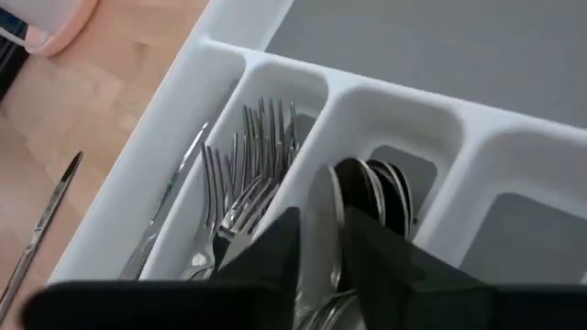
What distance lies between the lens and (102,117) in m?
0.330

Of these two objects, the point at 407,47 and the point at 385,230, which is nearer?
the point at 385,230

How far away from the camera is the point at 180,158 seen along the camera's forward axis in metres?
0.212

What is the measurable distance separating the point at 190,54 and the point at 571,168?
0.668 feet

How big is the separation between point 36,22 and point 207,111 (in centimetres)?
43.0

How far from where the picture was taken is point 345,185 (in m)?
0.119

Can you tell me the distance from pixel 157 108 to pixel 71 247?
105mm

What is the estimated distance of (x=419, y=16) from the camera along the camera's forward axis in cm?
17.0

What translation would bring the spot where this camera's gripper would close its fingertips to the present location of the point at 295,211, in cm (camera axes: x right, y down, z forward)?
(-1.0, -0.3, -0.9)

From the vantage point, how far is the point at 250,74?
165mm

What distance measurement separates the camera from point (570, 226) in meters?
0.110

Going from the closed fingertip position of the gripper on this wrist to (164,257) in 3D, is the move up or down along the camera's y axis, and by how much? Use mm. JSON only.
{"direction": "down", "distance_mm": 33}

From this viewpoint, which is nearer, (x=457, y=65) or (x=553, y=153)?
(x=553, y=153)

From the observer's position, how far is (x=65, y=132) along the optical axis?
36.2cm

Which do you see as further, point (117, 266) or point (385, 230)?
point (117, 266)

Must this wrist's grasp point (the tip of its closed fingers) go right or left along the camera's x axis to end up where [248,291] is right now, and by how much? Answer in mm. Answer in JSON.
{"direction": "left", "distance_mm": 16}

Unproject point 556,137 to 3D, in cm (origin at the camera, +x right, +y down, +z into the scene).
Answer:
(8.2, -0.9, 9.2)

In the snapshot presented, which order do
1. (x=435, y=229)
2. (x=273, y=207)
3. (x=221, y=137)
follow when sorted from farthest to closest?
(x=221, y=137)
(x=273, y=207)
(x=435, y=229)

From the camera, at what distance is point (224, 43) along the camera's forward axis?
0.206 m

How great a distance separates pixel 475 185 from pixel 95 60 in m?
0.456

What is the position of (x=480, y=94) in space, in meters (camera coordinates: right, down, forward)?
(0.088, -0.034, 0.140)

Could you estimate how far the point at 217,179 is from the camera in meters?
0.165

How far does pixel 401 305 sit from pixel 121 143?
1.007ft

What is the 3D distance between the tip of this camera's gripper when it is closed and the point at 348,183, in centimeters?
1.8

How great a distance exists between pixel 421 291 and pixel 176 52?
1.025 ft

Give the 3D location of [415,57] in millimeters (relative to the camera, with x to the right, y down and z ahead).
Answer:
(66, -60, 163)

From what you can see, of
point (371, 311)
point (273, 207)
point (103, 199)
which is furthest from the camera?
point (103, 199)
